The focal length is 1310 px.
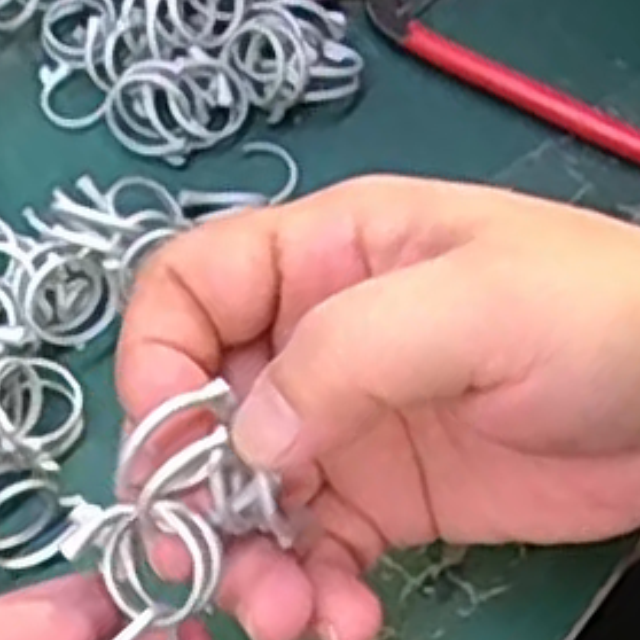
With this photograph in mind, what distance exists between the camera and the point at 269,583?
0.791 feet

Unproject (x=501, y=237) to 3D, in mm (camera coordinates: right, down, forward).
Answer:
(31, -14, 221)

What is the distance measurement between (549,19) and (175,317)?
0.195m

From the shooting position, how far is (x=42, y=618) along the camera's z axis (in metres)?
0.231

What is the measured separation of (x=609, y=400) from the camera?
0.220m

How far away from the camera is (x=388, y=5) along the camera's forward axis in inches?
15.29

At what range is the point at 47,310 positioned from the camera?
334 millimetres

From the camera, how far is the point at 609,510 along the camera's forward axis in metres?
0.250

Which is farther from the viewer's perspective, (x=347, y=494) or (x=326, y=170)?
(x=326, y=170)

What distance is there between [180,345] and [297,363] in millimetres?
33

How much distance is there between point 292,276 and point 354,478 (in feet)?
0.153

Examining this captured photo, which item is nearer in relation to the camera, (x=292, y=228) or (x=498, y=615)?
(x=292, y=228)

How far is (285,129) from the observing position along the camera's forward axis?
14.64 inches

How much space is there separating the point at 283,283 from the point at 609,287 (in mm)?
62

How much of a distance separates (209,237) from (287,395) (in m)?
0.042

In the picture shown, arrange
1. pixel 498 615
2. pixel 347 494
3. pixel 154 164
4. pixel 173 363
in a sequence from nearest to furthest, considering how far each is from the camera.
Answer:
pixel 173 363 → pixel 347 494 → pixel 498 615 → pixel 154 164

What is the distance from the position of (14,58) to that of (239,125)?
71 millimetres

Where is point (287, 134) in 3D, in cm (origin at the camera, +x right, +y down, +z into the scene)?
(-0.9, -5.2, 37.1)

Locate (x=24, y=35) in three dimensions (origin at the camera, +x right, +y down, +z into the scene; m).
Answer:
(-0.085, -0.082, 0.389)

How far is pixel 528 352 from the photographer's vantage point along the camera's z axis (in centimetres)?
21.2

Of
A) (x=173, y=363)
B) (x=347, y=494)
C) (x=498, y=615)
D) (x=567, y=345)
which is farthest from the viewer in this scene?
(x=498, y=615)

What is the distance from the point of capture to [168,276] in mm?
245
